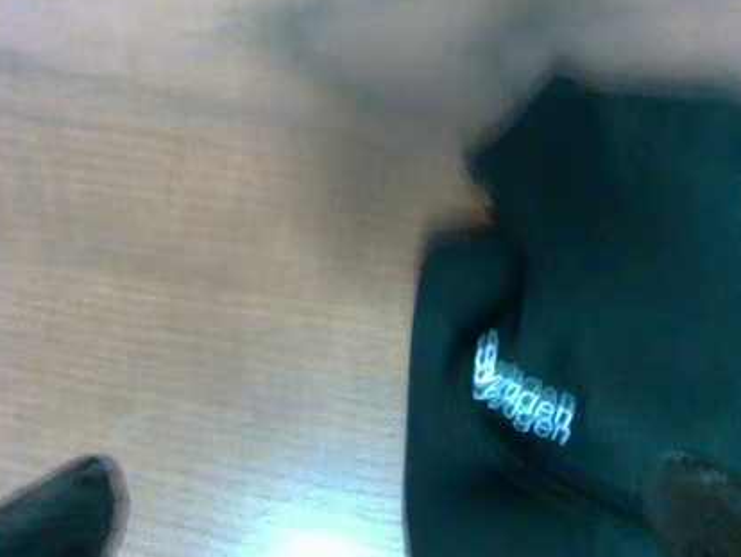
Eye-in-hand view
What distance is the black fabric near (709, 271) from the robot's fingertips? Tell me briefly.
Something like 19cm.
